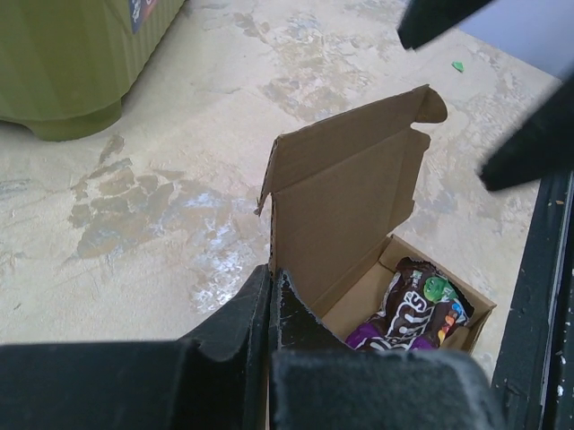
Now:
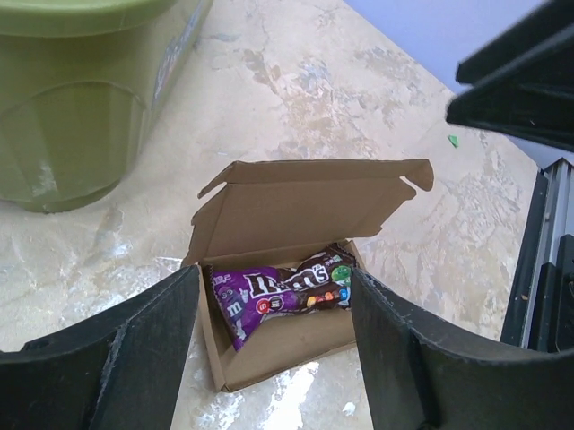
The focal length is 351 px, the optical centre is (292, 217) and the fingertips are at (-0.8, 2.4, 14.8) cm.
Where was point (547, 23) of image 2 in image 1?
out of view
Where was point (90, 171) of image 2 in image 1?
[82, 83]
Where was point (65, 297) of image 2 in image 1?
[74, 201]
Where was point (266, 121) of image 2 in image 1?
[257, 64]
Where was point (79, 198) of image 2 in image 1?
[80, 118]
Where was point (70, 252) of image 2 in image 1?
[78, 168]
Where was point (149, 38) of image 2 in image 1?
out of view
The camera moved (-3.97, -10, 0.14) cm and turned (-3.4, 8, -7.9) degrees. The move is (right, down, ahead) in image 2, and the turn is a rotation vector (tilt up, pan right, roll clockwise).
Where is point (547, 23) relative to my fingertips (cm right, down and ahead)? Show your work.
Match in image 1: out of view, so can't triangulate
Depth by eye ≈ 20.1 cm
Right of the camera ≈ 14.8 cm
Down from the camera ≈ -11.3 cm
Offset = (right, down, depth) − fingertips = (14.8, -11.3, 20.1) − (-0.8, 2.4, 14.8) = (15.6, -13.7, 5.3) cm
Would closing now pinch that exact spot? no
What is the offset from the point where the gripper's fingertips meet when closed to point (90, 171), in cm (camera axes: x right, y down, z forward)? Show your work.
Match in image 1: (82, 83)
Lens distortion: small
Corrected for the turn = (82, 83) rotated by (3.4, -8, 7.9) degrees = (27, 8)
Parallax in y = 8 − 171 = -163 px
Pixels from centre = 8 − 217 = -209 px
Depth = (focal length × move down − pixels from centre × move ahead) / parallax = (351 × (-10) − (-209) × 0.14) / (-163) = (-3510 − (-29.26)) / (-163) = -3480.74 / (-163) = 21.4 cm
Right of the camera = (x − centre x) × depth / focal length = (90 − 292) × 21.4 / 351 = -12.3 cm
Down from the camera = (y − centre y) × depth / focal length = (171 − 217) × 21.4 / 351 = -2.8 cm
Offset = (right, down, depth) − fingertips = (-12.3, -2.8, 21.4) − (-0.8, 2.4, 14.8) = (-11.5, -5.2, 6.6) cm
Would closing now pinch that exact spot? no
